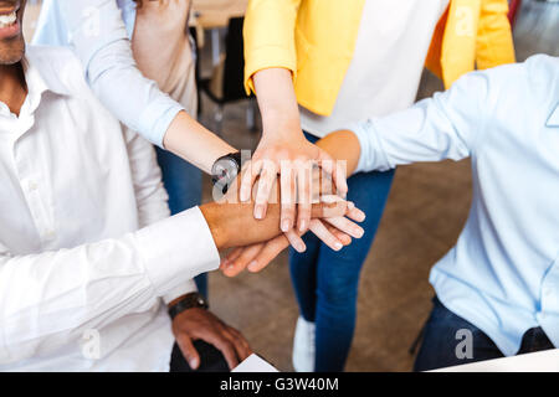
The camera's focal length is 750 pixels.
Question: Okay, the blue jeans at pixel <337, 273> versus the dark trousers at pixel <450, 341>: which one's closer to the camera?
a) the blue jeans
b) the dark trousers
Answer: b) the dark trousers

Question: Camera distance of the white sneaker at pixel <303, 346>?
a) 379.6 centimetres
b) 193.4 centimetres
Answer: b) 193.4 centimetres

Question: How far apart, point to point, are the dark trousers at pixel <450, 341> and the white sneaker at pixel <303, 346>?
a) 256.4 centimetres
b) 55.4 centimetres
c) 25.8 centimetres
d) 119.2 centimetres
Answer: b) 55.4 centimetres

